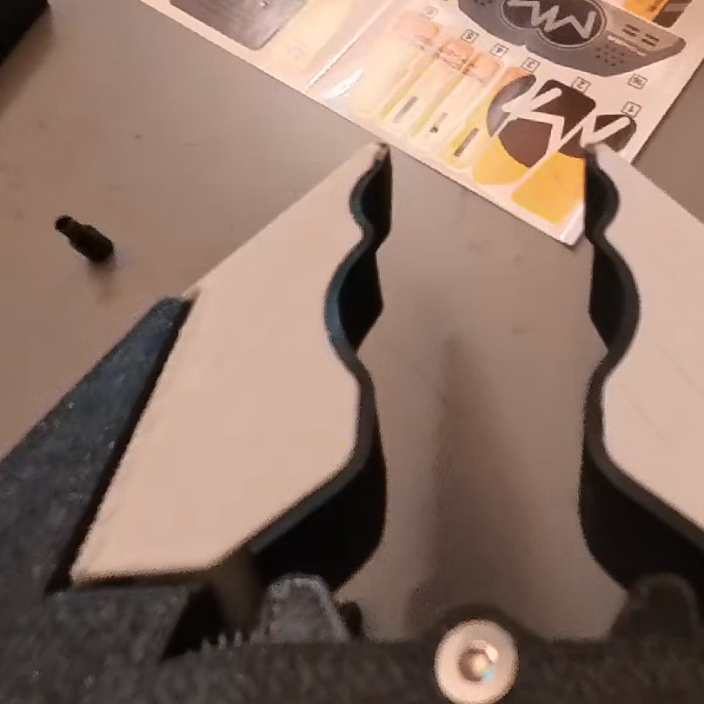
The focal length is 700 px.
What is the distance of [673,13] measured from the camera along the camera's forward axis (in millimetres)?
181

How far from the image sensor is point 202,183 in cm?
20.5

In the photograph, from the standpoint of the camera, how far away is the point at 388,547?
0.533 ft

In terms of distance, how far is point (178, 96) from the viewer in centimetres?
21.7

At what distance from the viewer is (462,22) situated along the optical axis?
0.199m

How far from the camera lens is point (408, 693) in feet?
0.184

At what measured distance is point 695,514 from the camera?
66 mm

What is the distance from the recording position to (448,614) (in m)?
0.153
